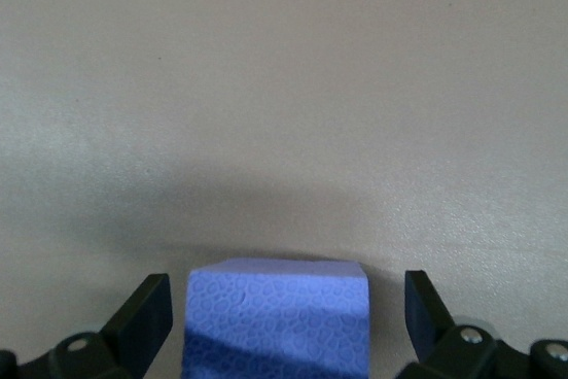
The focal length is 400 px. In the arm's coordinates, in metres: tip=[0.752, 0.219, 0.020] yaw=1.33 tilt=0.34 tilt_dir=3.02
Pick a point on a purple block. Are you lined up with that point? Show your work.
Purple block: pixel (277, 317)
Spot straight below the gripper: (288, 278)
Gap right in the picture ≈ 0.000 m
Gap up in the picture ≈ -0.007 m
Picture right, in the arm's axes = (cos(yaw), sin(yaw)) = (cos(1.33), sin(1.33)) = (0.238, 0.971)
Picture up, in the arm's axes = (-sin(yaw), cos(yaw)) = (-0.971, 0.238)
Move = gap right × picture right + gap up × picture up = 0.000 × (0.238, 0.971) + (-0.007) × (-0.971, 0.238) = (0.007, -0.002) m
Goal = tip + move = (0.752, 0.219) + (0.007, -0.002) = (0.759, 0.217) m
Length of the move = √(0.007² + (-0.002)²) = 0.007 m
Lined up (within 0.02 m)? 0.007 < 0.02, so yes
